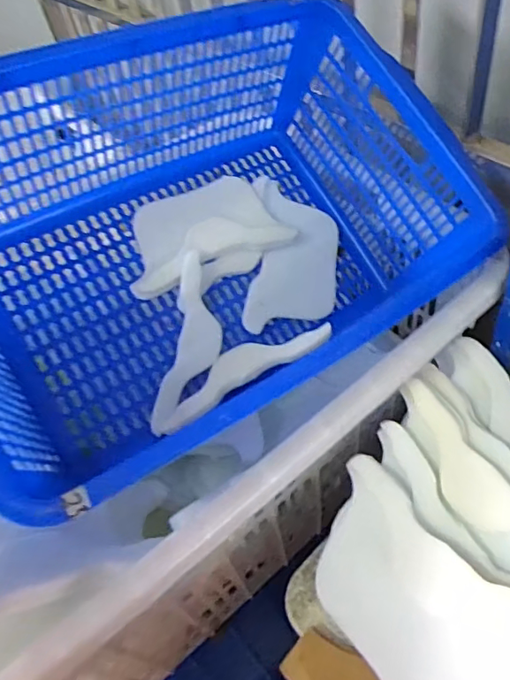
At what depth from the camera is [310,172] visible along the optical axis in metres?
0.795

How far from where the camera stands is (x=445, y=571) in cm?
45.8

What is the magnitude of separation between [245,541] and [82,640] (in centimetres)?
20.6

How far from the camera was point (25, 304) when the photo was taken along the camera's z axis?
0.671 metres

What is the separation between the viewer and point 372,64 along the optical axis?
1.989 feet

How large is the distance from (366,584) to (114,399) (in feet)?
1.162

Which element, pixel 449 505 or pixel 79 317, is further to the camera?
pixel 79 317

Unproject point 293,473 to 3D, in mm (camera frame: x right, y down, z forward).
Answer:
(35, 117, 477)

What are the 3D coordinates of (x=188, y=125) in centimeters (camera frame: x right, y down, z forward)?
(-9.2, -30.1, 70.6)

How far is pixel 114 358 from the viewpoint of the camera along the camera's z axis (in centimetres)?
67.6

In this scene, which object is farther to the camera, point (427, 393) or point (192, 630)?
point (192, 630)

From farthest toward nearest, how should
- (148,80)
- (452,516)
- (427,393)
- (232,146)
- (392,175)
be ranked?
1. (232,146)
2. (392,175)
3. (148,80)
4. (427,393)
5. (452,516)

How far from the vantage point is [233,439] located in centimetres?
66.9

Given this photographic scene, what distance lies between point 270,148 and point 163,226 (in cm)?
23.1

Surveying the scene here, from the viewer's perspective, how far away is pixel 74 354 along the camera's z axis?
665 mm

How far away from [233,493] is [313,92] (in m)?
0.556

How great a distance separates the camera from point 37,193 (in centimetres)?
66.8

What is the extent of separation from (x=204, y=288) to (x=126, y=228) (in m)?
0.140

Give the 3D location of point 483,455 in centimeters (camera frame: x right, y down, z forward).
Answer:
(22.2, 11.1, 49.8)

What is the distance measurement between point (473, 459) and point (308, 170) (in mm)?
502

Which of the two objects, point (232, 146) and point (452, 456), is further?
point (232, 146)

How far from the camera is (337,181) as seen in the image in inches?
30.37

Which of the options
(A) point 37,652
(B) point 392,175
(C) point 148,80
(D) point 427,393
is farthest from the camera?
(B) point 392,175
